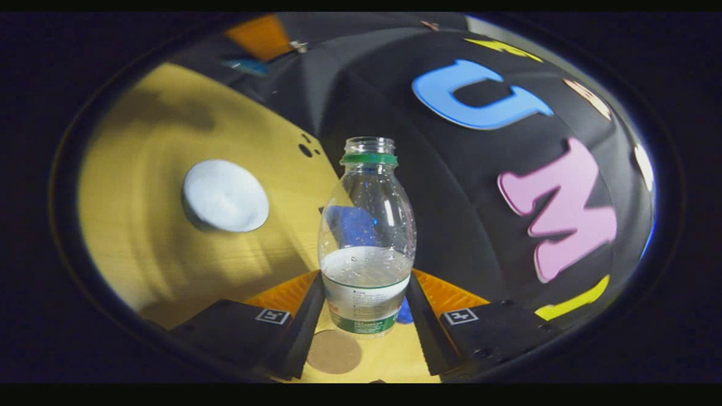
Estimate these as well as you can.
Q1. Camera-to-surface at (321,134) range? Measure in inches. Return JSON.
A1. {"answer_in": 25.4}

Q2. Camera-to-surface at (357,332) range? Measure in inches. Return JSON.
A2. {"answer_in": 4.6}

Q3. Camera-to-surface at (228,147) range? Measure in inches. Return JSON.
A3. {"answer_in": 11.8}

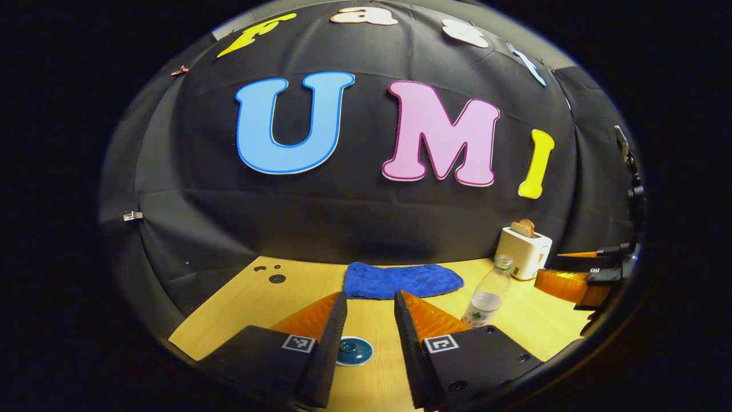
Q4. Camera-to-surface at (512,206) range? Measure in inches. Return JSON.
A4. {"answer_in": 19.3}

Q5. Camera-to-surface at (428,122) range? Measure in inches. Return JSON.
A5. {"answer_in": 15.8}

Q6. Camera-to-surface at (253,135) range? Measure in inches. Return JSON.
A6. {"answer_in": 14.7}

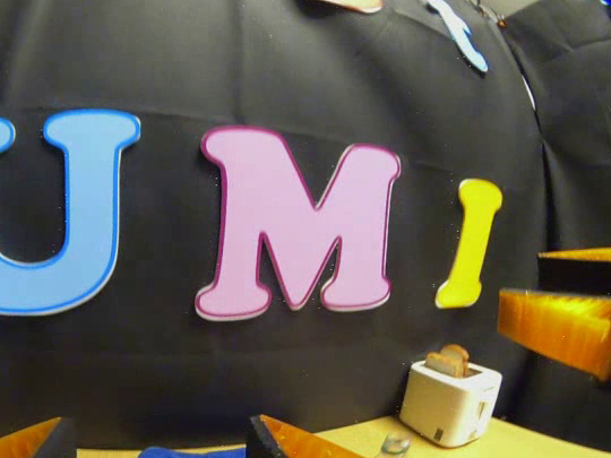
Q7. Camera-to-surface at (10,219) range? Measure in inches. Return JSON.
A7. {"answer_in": 13.6}

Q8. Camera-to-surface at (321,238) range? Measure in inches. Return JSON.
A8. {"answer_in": 22.4}

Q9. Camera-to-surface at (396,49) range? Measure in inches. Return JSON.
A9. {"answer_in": 25.3}

